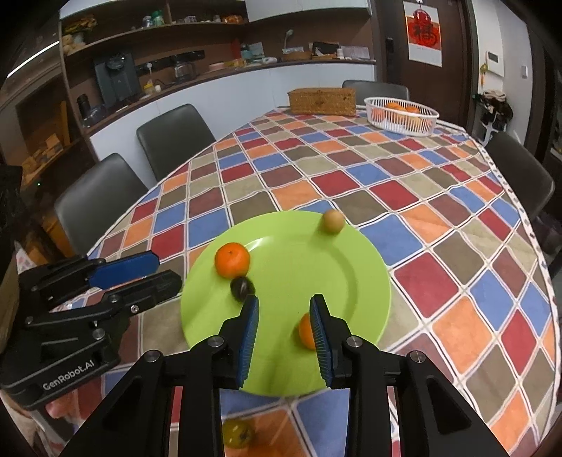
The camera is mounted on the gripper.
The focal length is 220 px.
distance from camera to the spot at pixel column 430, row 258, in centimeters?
Around 22.6 cm
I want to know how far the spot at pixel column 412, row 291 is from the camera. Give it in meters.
Around 0.203 m
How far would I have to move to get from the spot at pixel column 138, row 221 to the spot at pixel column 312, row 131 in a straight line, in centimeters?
Around 51.3 cm
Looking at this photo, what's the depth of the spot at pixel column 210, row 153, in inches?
Around 22.3 in
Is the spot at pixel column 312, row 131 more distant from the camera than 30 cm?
Yes
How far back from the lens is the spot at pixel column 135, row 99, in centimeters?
Around 87.9 cm
